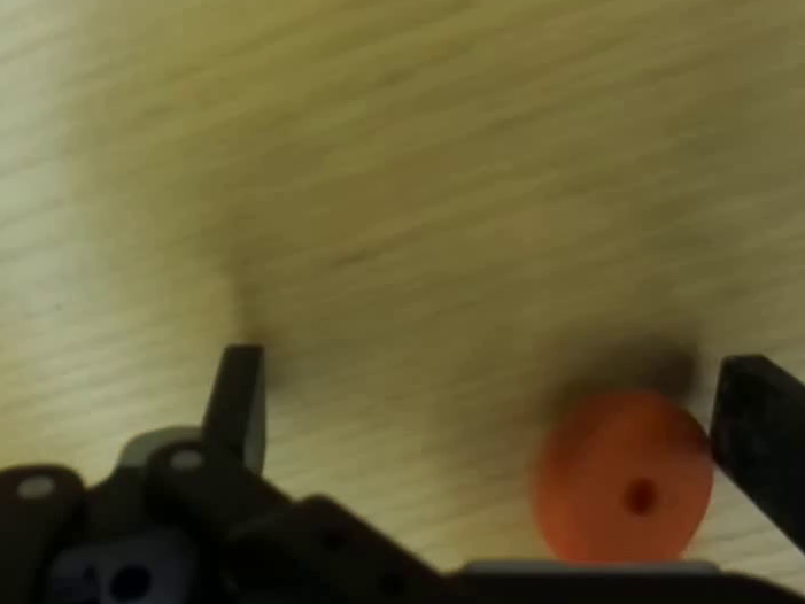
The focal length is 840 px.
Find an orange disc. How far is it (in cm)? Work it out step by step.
Pixel: (622, 470)
Endpoints: (534, 476), (712, 476)
Span in pixels = 712 - 534 = 178 px
Real span ≈ 3.2 cm
Depth = focal length * real span / span in pixels = 840 * 3.2 / 178 = 15.1 cm
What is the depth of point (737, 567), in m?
0.18
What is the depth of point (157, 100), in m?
0.15
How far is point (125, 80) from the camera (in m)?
0.15
